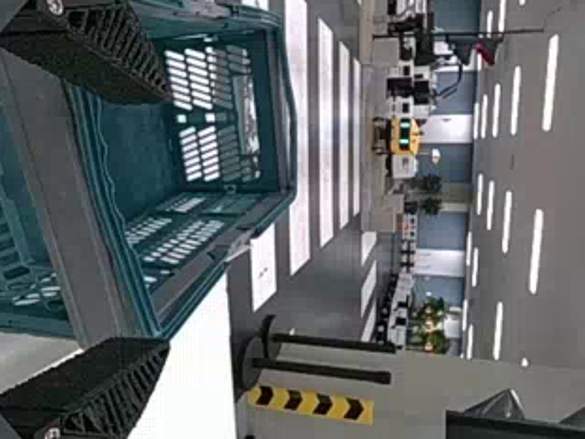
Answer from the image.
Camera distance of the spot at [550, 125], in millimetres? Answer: 5362 millimetres
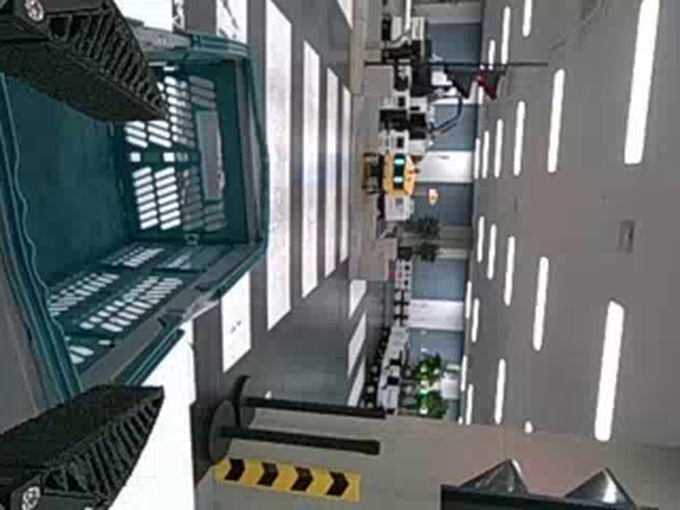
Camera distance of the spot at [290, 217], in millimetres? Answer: 3657 millimetres
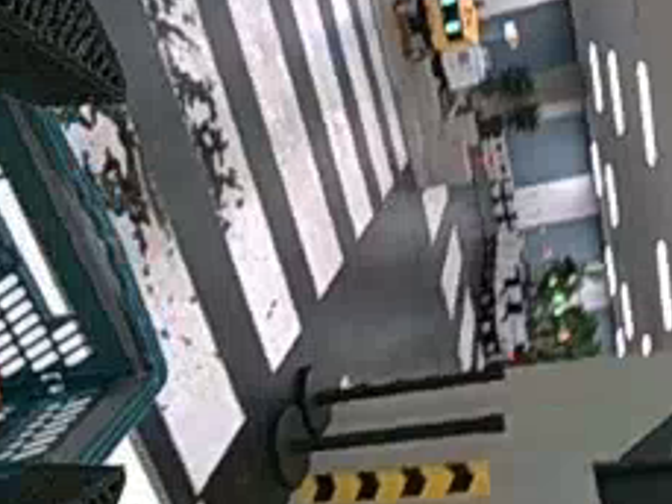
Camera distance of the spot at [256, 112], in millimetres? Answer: 2945 millimetres
